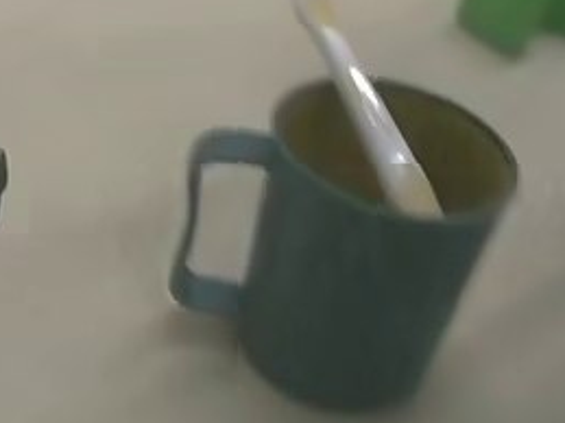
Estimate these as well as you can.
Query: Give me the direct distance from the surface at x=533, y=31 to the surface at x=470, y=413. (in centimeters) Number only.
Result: 32.1
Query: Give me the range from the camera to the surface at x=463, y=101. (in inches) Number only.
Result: 18.8
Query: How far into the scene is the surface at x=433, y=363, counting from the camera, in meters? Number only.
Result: 0.312
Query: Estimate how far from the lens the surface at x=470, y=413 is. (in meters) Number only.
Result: 0.297
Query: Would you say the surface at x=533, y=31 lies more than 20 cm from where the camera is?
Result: yes
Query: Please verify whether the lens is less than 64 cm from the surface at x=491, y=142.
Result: yes
